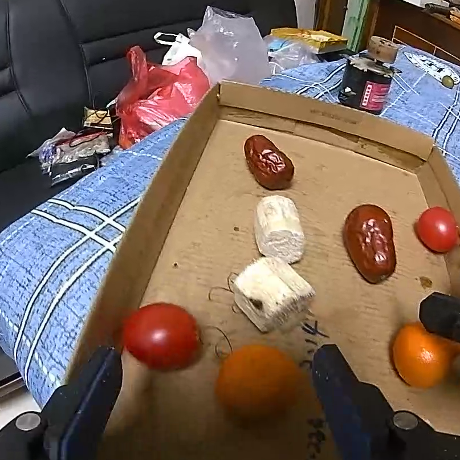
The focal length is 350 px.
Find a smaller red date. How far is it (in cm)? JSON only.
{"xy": [268, 161], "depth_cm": 22.1}
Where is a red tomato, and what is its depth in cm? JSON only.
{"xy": [161, 336], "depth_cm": 13.6}
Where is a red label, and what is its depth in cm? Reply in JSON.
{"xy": [377, 96], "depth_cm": 33.8}
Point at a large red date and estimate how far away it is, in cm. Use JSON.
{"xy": [369, 241], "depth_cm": 18.5}
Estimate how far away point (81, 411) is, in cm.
7.9
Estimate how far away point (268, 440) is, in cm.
13.5
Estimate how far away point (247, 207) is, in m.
0.223
